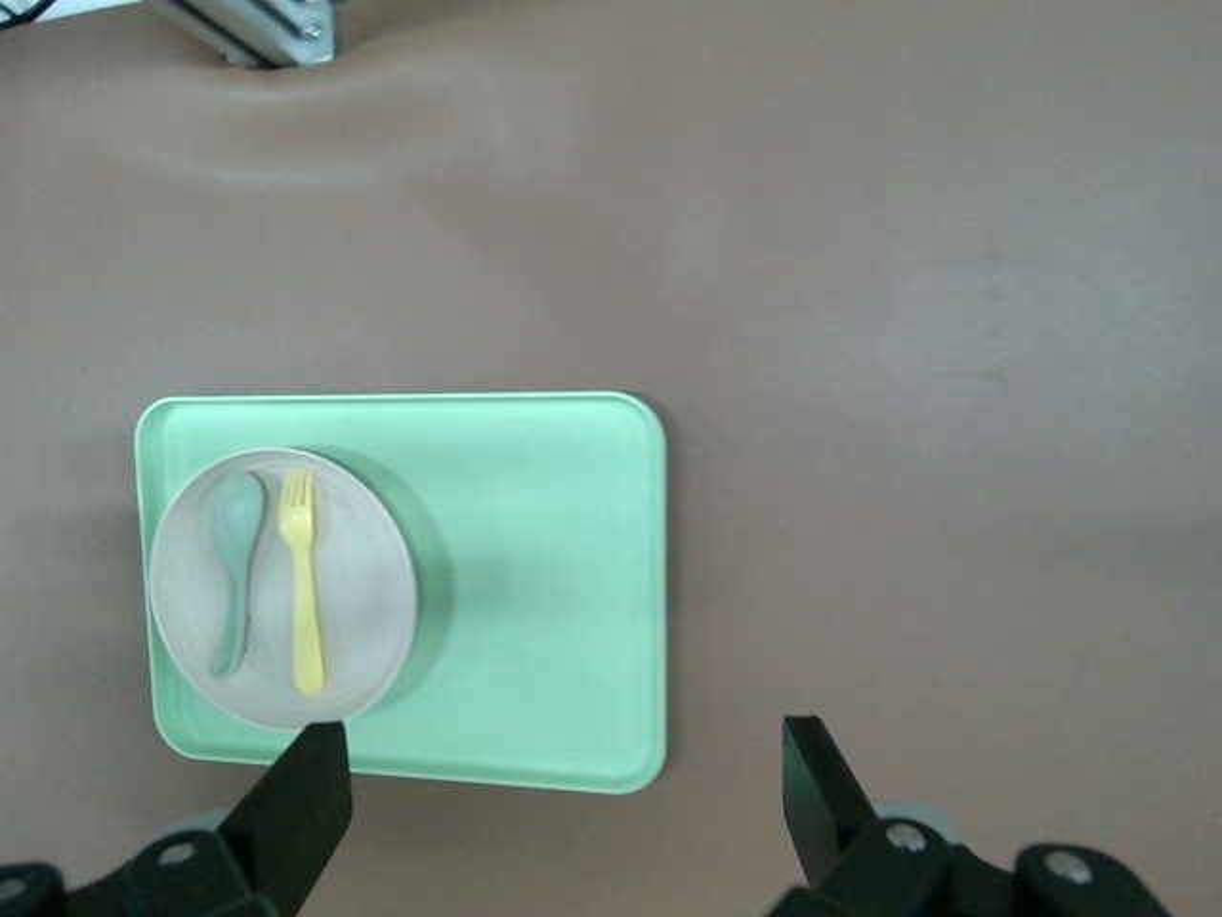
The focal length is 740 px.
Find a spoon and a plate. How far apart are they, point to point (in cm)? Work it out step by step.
Spoon: at (239, 501), depth: about 49.5 cm
Plate: at (363, 558), depth: about 50.9 cm
Offset in the image plane: about 8.9 cm
Depth offset = 50.9 - 49.5 = 1.4 cm
Straight-line distance = sqrt(offset in the image plane^2 + depth offset^2) = sqrt(8.9^2 + 1.4^2) = 9.0 cm
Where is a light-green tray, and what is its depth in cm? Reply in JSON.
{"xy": [524, 497], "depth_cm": 49.0}
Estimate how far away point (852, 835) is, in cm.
11.1
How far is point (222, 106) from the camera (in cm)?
50.3
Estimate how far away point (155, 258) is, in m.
0.52
